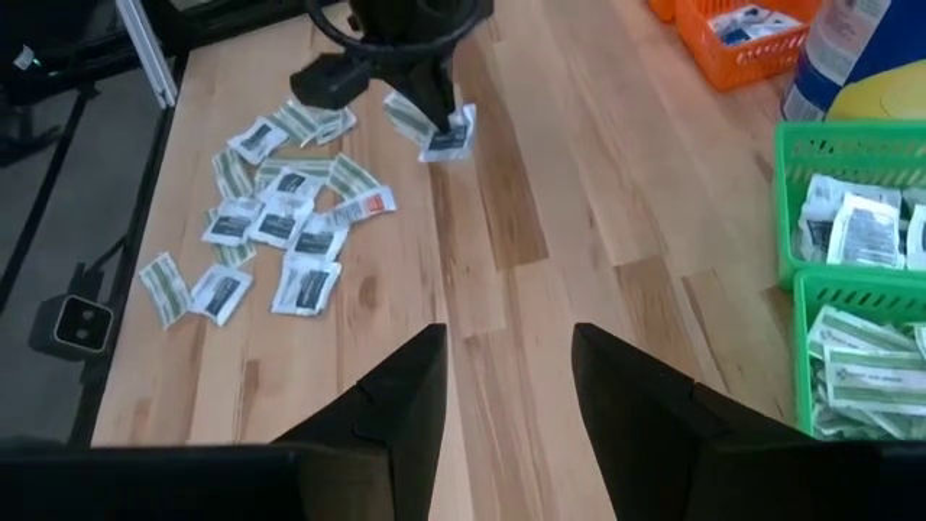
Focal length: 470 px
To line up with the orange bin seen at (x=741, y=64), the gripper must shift right.
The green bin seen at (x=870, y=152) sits 34.7 centimeters from the gripper's fingertips.
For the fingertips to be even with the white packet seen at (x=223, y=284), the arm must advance 30.0 centimeters.
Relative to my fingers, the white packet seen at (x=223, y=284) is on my left.
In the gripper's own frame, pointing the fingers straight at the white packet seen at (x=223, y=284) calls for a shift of 24.1 centimeters left and 11.7 centimeters down.
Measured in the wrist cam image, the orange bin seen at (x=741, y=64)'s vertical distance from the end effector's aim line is 7.2 centimeters up.
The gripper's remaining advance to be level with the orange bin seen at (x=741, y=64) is 32.4 centimeters.
